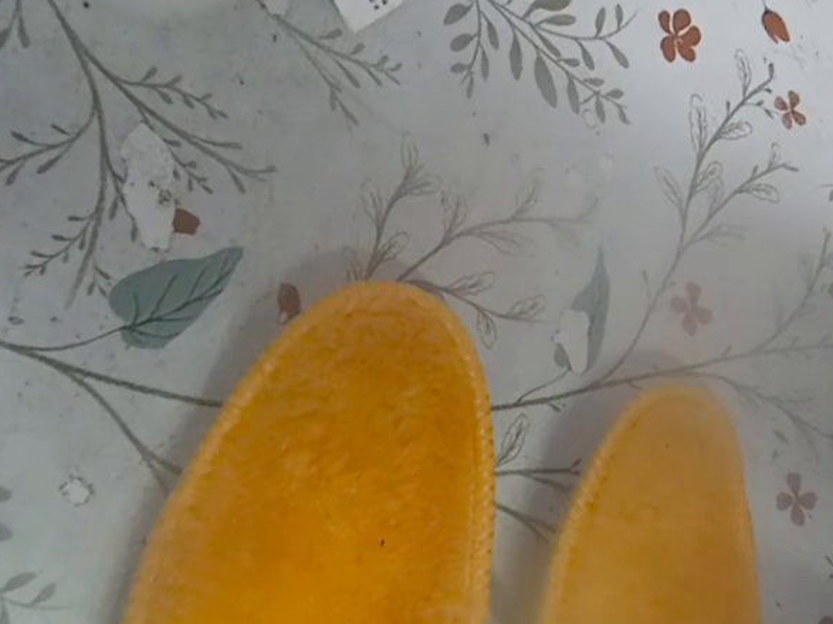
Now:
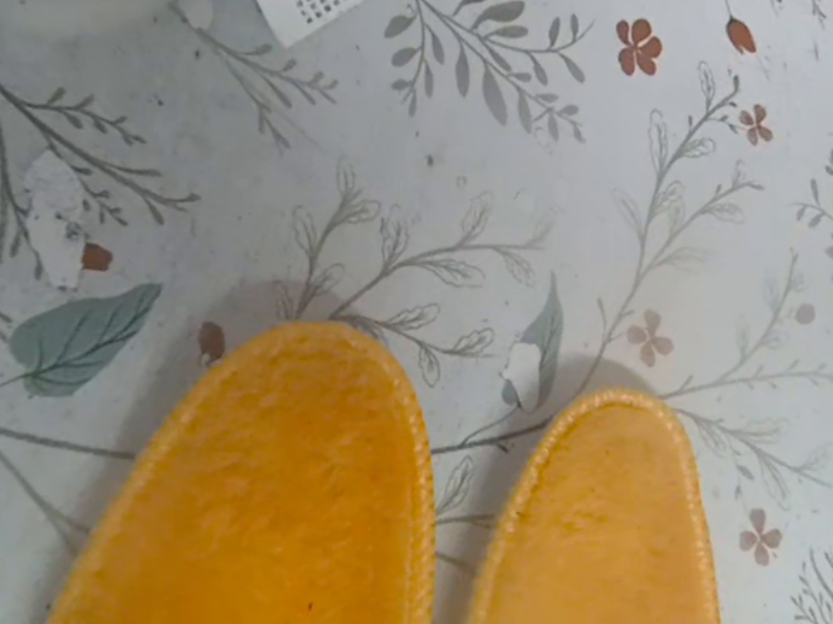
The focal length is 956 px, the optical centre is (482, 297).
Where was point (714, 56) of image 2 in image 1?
[750, 44]
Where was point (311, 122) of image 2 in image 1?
[377, 102]
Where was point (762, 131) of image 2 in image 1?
[796, 115]
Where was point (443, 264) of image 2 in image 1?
[498, 235]
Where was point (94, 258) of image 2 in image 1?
[183, 223]
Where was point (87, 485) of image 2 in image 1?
[178, 429]
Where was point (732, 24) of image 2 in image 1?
[767, 15]
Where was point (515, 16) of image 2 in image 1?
[564, 5]
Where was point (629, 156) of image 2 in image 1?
[671, 138]
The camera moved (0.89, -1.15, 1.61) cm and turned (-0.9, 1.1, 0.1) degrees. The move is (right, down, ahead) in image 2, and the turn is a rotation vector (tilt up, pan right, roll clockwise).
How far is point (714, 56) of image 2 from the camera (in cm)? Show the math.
Match in image 1: (750, 44)
Lens distortion: small, but non-square pixels can throw off triangulation
Depth ≈ 27.6 cm
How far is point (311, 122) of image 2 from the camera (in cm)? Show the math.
Match in image 1: (377, 102)
Lens distortion: small, but non-square pixels can throw off triangulation
Depth ≈ 22.4 cm
